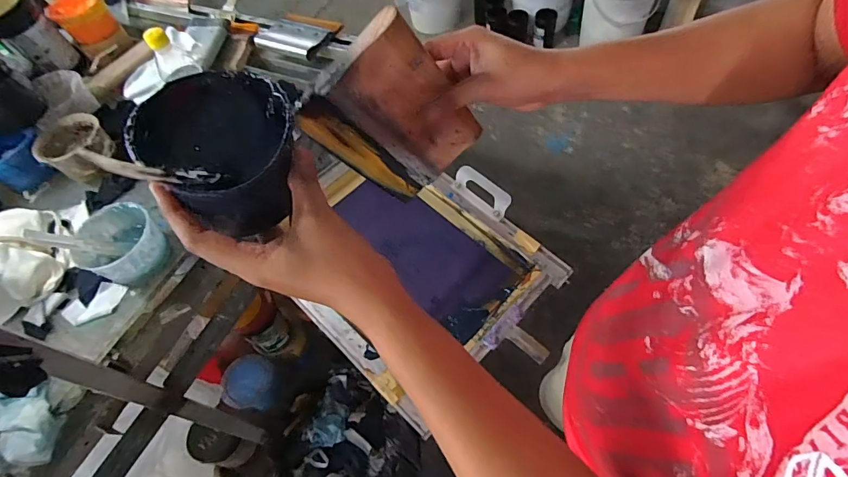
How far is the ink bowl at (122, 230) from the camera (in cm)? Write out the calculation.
Endpoints: (69, 251), (169, 251)
Actual size ≈ 15.5 cm
Apparent size = 169 - 69 = 100 px
Focal length ≈ 430 px
Depth = focal length · actual size / apparent size = 430 · 15.5 / 100 = 66.7 cm
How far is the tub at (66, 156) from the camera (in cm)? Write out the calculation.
Endpoints: (36, 138), (104, 176)
Actual size ≈ 14.3 cm
Apparent size = √((104 - 36)² + (176 - 138)²) = 78 px
Depth = focal length · actual size / apparent size = 430 · 14.3 / 78 = 78.8 cm
